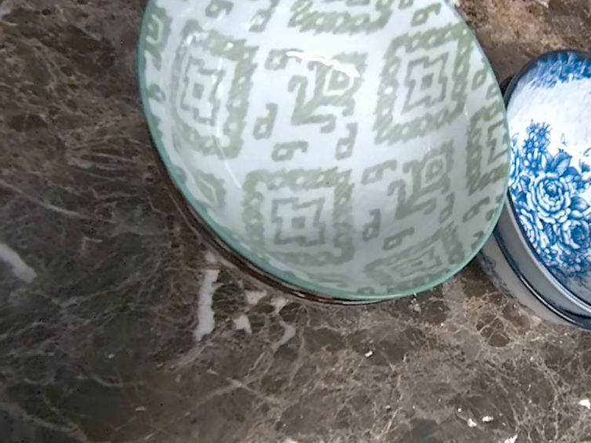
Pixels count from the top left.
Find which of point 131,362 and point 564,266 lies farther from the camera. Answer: point 564,266
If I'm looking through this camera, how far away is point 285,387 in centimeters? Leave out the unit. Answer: 21.1
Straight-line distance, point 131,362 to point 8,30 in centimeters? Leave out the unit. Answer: 11.9
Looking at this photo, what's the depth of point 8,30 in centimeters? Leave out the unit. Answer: 23.2
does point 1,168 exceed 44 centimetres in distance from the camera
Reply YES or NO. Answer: NO.
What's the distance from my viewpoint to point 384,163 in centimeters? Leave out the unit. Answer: 21.5
